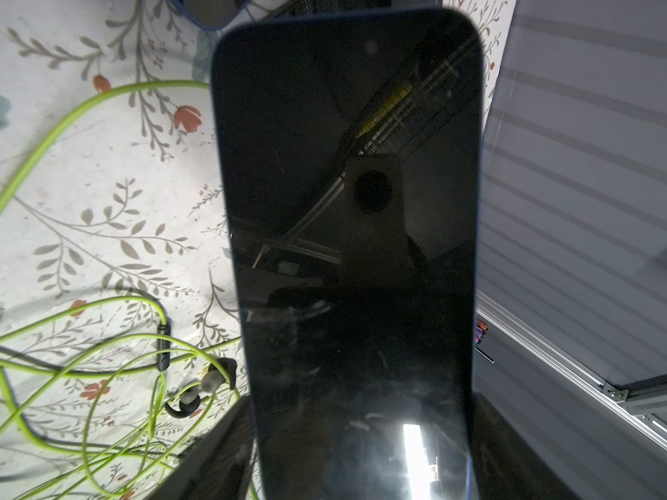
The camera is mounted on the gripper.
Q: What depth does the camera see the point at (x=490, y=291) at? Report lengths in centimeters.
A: 70.4 cm
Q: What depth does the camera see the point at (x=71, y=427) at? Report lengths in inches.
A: 7.2 in
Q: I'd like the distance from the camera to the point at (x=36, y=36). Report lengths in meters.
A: 0.098 m
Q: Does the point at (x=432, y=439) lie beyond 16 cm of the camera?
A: no
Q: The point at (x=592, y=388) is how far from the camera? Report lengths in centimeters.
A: 59.1 cm
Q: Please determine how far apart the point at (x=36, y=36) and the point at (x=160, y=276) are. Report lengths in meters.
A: 0.106 m
